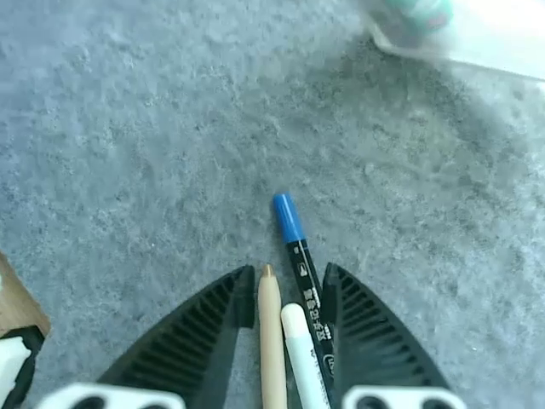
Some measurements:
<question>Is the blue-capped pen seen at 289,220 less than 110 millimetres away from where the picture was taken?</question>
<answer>No.</answer>
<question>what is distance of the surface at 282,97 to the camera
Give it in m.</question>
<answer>Approx. 0.210 metres.</answer>
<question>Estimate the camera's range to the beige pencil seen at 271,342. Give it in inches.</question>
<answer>Approx. 7.0 inches.</answer>
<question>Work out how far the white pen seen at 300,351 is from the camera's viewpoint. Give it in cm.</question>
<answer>Approx. 17.4 centimetres.</answer>
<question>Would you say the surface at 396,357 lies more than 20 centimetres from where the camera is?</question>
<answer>No.</answer>
